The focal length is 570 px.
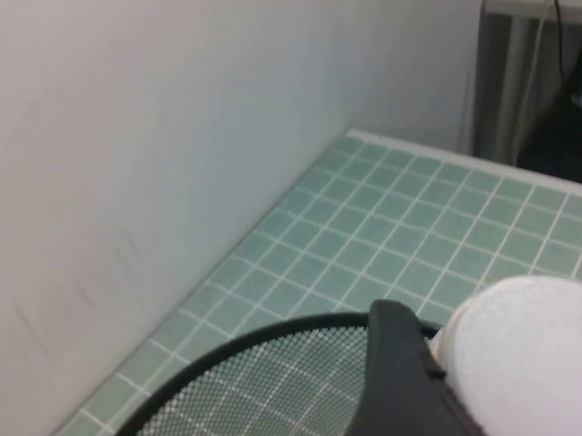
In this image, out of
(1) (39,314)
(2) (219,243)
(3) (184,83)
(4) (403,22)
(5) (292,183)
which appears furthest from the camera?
(4) (403,22)

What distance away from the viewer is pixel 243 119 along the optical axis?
0.638 meters

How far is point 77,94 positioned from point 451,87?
2.709 ft

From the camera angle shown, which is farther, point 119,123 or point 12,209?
point 119,123

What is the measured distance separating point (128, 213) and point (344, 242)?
0.249m

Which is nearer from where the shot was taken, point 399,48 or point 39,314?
point 39,314

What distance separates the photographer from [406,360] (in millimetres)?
85

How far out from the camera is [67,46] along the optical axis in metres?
0.439

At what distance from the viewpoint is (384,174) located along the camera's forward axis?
2.414ft

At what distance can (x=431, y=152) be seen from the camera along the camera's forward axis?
751 millimetres

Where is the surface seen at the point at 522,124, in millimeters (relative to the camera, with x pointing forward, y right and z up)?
(1177, 471, 191)

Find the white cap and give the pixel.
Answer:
[525,352]

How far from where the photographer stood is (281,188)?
0.745m

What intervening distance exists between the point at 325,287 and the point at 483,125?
81.7 cm

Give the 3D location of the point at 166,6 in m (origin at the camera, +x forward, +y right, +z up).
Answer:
(0.501, -0.108, 0.185)

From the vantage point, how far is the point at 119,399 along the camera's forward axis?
56.1 centimetres

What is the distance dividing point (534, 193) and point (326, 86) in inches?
11.35

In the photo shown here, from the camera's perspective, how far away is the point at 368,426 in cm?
6.7
